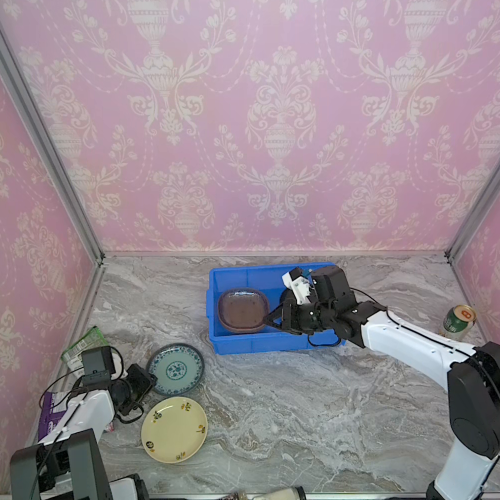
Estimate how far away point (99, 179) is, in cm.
106.2
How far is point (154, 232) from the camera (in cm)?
121.2
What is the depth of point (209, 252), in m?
1.272
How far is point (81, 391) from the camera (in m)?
0.647
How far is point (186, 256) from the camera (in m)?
1.237
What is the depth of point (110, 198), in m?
1.108
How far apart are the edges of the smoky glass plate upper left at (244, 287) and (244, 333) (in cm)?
14.8
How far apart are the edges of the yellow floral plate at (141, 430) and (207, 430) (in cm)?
15.4
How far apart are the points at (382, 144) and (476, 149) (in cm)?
25.2
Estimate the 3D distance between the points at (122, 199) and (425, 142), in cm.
86.2
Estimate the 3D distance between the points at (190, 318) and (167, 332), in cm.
7.5
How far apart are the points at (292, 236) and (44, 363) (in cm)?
81.0
